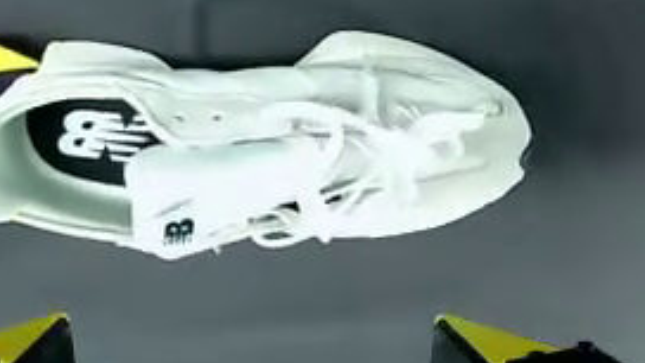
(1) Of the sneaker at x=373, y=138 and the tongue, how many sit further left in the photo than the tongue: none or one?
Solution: None
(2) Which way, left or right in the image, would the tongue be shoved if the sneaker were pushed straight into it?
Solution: Left
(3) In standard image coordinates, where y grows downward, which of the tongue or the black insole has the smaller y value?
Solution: The black insole
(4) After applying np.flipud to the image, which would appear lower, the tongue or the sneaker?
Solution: The sneaker
